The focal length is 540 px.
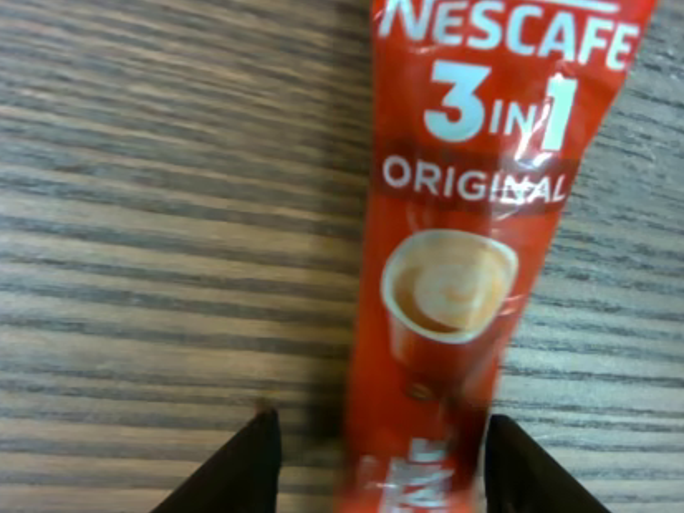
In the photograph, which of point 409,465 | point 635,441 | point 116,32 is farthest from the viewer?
point 635,441

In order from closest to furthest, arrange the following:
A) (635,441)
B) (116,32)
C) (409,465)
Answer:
(116,32)
(409,465)
(635,441)

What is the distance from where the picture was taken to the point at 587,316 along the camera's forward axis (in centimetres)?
9.0

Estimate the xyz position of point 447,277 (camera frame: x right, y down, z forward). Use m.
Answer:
(0.014, 0.003, 0.069)

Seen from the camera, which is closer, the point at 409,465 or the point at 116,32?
the point at 116,32

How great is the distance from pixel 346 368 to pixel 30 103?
58mm

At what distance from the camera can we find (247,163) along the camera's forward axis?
0.07 metres

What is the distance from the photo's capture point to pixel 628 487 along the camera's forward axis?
116mm

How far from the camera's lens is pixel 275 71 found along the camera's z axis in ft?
0.22

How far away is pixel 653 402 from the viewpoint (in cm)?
10.3

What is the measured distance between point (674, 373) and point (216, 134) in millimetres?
94

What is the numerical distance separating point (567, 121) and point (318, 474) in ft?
0.25

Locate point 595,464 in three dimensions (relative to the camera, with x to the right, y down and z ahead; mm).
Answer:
(54, 44, 110)

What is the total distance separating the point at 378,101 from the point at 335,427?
0.06 metres

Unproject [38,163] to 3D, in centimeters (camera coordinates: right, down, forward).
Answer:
(-3.8, -1.2, 6.9)

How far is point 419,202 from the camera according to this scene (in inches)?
2.61

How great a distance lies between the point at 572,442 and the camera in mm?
106

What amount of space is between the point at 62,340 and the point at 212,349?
2.1 cm

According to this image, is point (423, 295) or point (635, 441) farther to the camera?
point (635, 441)

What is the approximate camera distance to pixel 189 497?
2.59 inches

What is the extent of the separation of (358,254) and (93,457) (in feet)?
0.19

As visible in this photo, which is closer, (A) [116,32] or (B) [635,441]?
(A) [116,32]

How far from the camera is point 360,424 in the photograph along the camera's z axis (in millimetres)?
86
